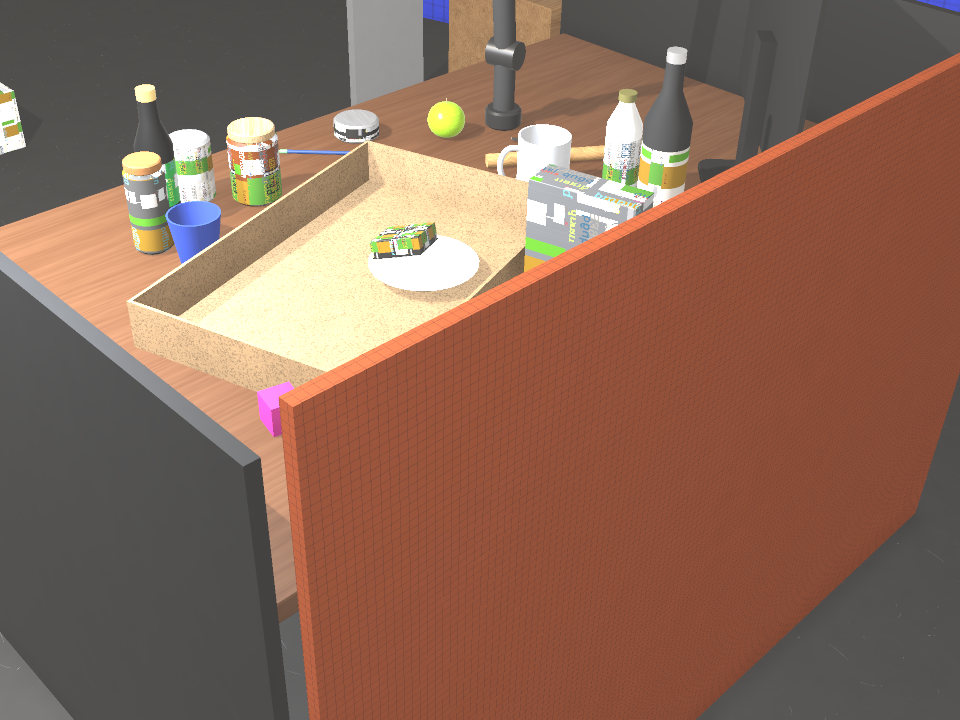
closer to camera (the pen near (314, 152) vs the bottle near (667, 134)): bottle
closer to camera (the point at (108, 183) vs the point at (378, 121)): point at (378, 121)
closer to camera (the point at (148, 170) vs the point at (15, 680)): point at (148, 170)
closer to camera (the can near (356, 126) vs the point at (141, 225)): point at (141, 225)
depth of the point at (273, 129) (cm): 194
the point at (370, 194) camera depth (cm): 202
